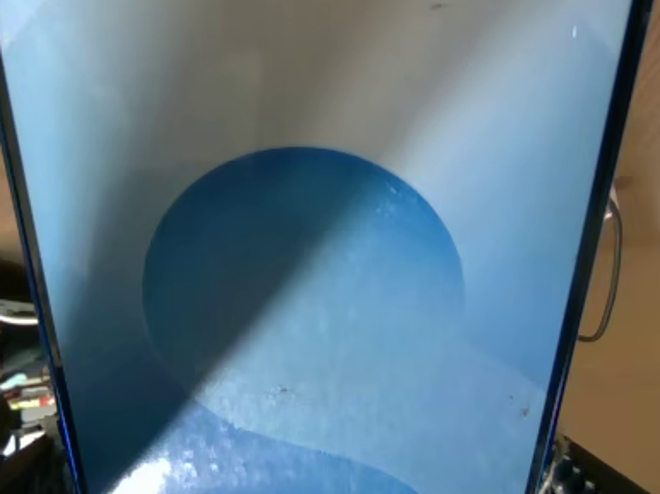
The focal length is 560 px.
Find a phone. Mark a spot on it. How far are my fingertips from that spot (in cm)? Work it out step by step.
Where the fingertips would meet: pixel (302, 462), depth ≈ 9.5 cm
Phone: pixel (310, 130), depth ≈ 6.4 cm
Forward = object depth - fingertip depth = 6.4 - 9.5 = -3.1 cm
Right of the fingertips ≈ 0.1 cm
Down from the fingertips ≈ -4.9 cm
Total distance = sqrt(forward^2 + right^2 + down^2) = sqrt((-3.1)^2 + 0.1^2 + (-4.9)^2) = 5.8 cm
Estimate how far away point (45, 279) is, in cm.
7.4
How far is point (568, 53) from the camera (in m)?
0.06
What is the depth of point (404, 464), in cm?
8.2
